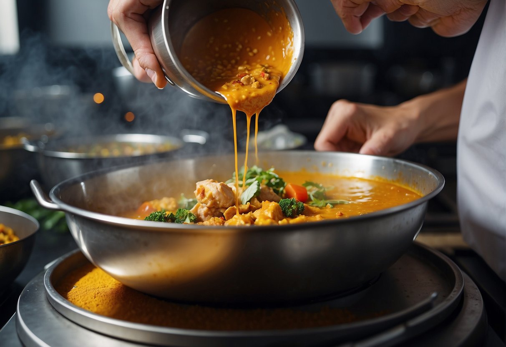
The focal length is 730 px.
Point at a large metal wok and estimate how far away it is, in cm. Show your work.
Location: (238, 247)
Endpoints: (38, 199), (417, 232)
Span in pixels = sqrt((417 - 38)^2 + (232 - 199)^2) = 380 px
Actual span: about 35.8 cm
Distance from the camera = focal length * actual span / span in pixels = 730 * 35.8 / 380 = 68.8 cm
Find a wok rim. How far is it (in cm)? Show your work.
Location: (231, 228)
Endpoints: (61, 207), (441, 189)
Span in pixels = sqrt((441 - 61)^2 + (207 - 189)^2) = 380 px
Actual span: about 34.2 cm
Distance from the camera = focal length * actual span / span in pixels = 730 * 34.2 / 380 = 65.7 cm
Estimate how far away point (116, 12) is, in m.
0.819
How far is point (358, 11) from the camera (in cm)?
95.0
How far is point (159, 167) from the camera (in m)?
0.961
